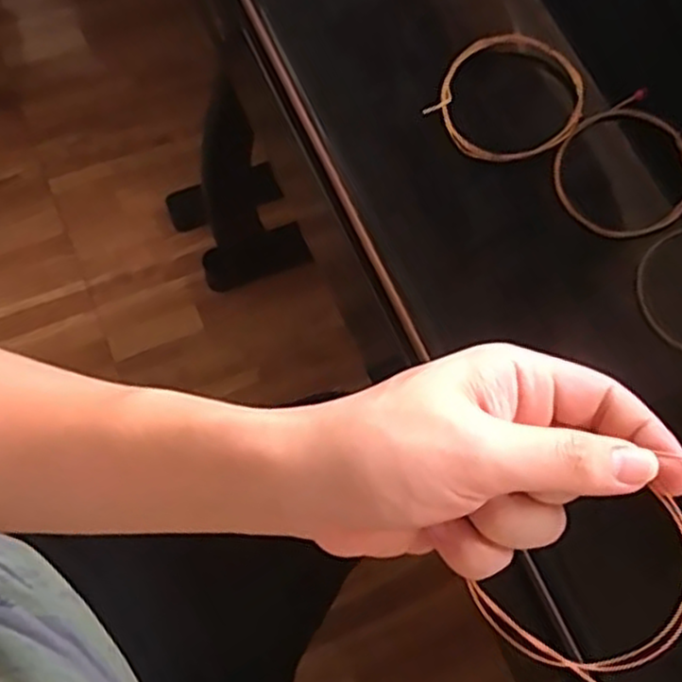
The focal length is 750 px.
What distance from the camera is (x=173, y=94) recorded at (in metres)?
1.308

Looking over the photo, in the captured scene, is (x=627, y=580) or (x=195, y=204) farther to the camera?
(x=195, y=204)

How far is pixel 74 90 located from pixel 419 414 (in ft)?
4.290

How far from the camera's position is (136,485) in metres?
0.277

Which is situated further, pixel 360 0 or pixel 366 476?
pixel 360 0

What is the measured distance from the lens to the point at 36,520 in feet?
1.014

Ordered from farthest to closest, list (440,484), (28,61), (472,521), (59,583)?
(28,61), (59,583), (472,521), (440,484)

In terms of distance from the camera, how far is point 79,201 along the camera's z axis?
126.6 centimetres

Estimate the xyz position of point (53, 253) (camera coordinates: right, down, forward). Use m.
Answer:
(-0.463, -0.139, 1.222)

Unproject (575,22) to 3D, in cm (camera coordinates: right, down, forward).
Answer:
(17.6, -23.8, 56.8)

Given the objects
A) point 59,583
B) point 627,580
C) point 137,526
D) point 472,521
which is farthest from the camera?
point 627,580

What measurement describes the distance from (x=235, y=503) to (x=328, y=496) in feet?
0.139

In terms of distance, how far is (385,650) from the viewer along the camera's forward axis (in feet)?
3.310

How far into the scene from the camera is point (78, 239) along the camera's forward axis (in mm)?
1235

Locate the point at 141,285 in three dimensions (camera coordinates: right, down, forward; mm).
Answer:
(-321, -87, 1216)

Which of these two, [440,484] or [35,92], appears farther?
[35,92]

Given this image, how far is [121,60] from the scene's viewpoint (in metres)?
1.370

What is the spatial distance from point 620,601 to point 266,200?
81.6cm

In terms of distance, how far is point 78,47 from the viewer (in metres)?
1.397

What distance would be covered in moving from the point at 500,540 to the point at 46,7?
5.004ft

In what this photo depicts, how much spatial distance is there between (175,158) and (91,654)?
1.008 metres

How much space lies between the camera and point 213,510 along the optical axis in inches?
10.65

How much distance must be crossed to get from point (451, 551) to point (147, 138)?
1187 mm
